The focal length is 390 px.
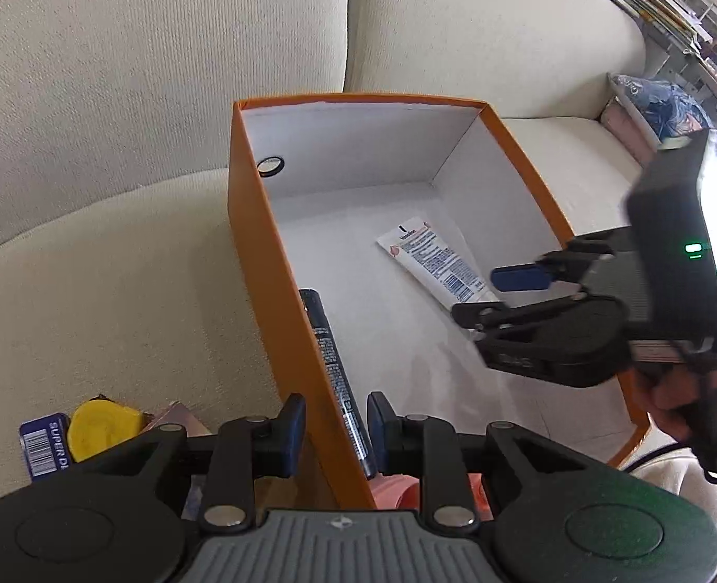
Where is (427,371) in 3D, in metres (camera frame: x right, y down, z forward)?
(0.051, 0.058, 0.281)

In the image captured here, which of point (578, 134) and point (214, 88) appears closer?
point (214, 88)

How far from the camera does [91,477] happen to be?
0.191 feet

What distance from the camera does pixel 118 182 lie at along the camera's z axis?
0.977 ft

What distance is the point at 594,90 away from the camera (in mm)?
574

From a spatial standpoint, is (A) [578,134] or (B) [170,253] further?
(A) [578,134]

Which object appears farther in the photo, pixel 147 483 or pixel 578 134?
pixel 578 134

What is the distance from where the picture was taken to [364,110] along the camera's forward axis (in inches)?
9.65

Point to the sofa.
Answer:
(78, 143)

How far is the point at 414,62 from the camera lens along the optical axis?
388 millimetres

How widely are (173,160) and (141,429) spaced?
0.789ft

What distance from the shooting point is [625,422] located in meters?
0.209

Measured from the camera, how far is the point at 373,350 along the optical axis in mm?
277

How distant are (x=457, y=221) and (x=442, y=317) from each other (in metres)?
0.099

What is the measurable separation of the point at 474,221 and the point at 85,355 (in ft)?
1.086

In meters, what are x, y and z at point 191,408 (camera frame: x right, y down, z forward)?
(-0.109, 0.076, 0.230)

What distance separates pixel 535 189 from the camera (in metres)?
0.259

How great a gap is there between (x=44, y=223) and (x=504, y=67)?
57.9 cm
